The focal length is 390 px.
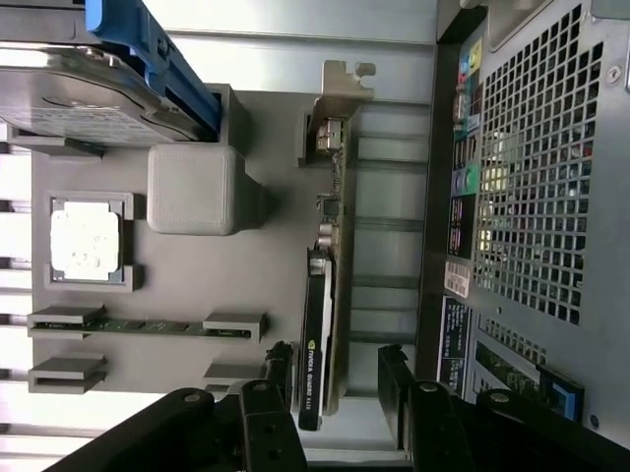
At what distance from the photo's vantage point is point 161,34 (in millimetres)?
134

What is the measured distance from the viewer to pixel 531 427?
0.09m

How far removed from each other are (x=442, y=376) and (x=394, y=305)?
0.184 feet

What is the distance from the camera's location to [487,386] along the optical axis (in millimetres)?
229

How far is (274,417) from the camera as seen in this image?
8.8 cm

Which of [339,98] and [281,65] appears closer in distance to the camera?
[339,98]

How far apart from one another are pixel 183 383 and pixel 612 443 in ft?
0.83

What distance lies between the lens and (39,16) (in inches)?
4.27

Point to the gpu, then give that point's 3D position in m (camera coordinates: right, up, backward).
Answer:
(317, 324), at (0.002, -0.041, -0.190)

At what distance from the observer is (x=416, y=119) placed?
0.26m

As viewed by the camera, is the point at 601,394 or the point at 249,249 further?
the point at 249,249

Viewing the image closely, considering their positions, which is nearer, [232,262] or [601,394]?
[601,394]

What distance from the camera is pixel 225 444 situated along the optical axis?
0.09 meters

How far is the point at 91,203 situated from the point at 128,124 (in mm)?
92

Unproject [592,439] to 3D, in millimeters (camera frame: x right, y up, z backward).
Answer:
(59, -42, -81)

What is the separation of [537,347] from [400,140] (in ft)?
0.54

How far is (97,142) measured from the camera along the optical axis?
0.779 ft

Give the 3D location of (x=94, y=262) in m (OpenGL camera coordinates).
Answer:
(-0.142, -0.014, -0.249)

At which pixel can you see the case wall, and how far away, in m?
(532, 176), 0.159 m
